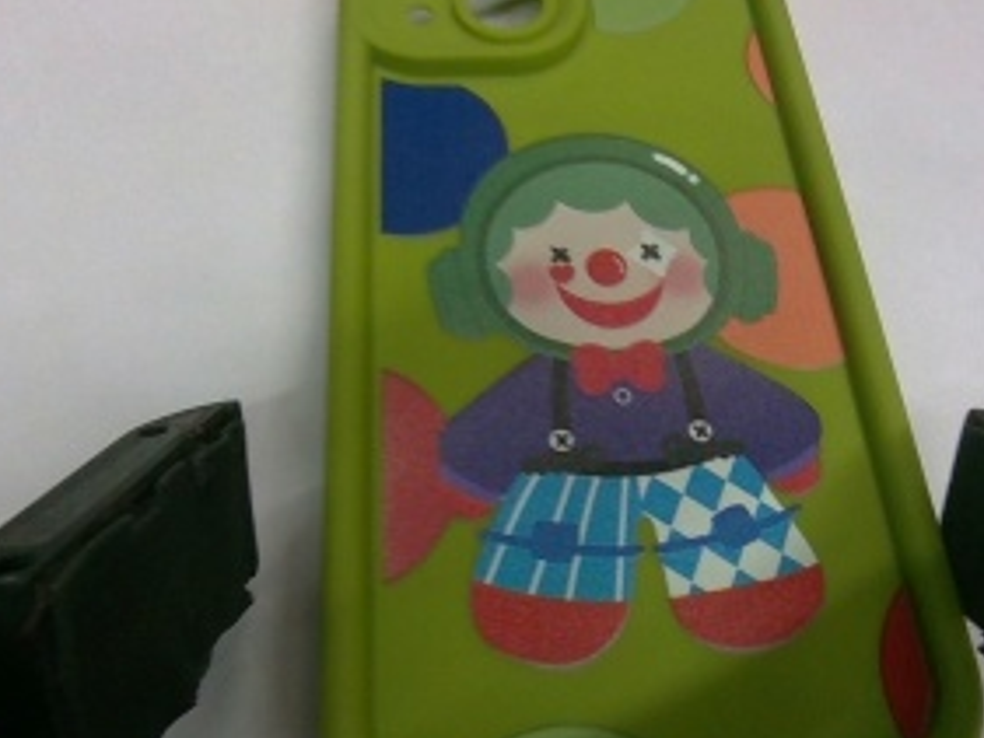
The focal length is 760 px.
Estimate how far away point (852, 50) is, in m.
0.140
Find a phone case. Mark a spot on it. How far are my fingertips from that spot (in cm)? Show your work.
Where the fingertips would meet: pixel (590, 464), depth: about 11.4 cm
Phone case: pixel (646, 641), depth: about 8.9 cm
Forward = object depth - fingertip depth = 8.9 - 11.4 = -2.5 cm
Right of the fingertips: about 0.4 cm
Down from the fingertips: about 1.9 cm
Total distance = sqrt(forward^2 + right^2 + down^2) = sqrt((-2.5)^2 + 0.4^2 + 1.9^2) = 3.2 cm
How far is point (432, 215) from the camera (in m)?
0.110
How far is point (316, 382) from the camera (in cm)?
11.0
